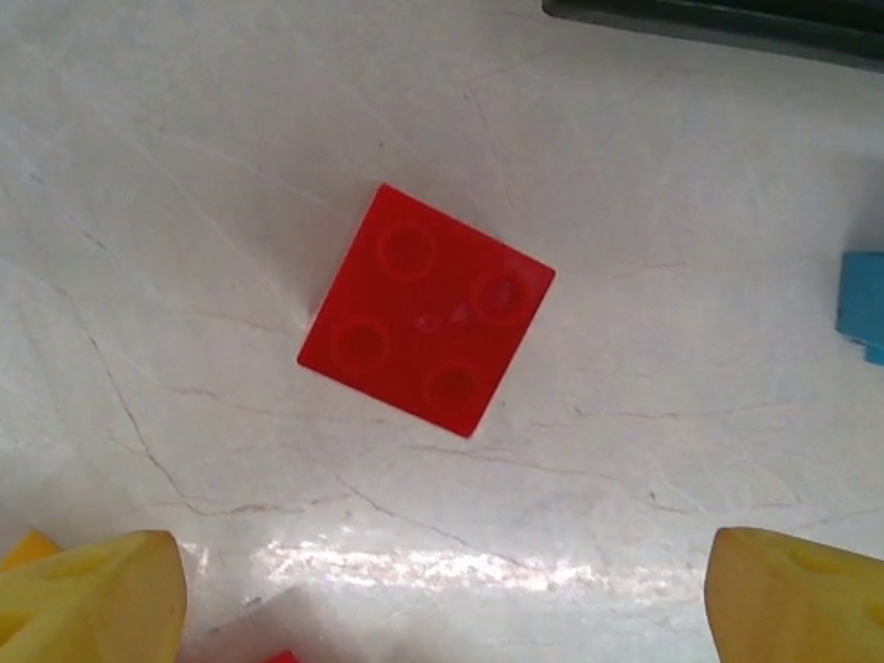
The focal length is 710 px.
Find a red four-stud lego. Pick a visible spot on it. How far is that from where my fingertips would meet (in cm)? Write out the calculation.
Where the fingertips would meet: at (444, 569), depth ≈ 9.3 cm
Red four-stud lego: at (427, 312), depth ≈ 10.9 cm
Ahead = object depth − fingertip depth = 10.9 − 9.3 = 1.6 cm
Right of the fingertips ≈ -0.2 cm
Down from the fingertips ≈ -3.3 cm
Straight-line distance = √(ahead² + right² + down²) = √(1.6² + (-0.2)² + (-3.3)²) = 3.7 cm
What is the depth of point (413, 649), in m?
0.164
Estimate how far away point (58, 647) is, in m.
0.064
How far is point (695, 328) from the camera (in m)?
0.159
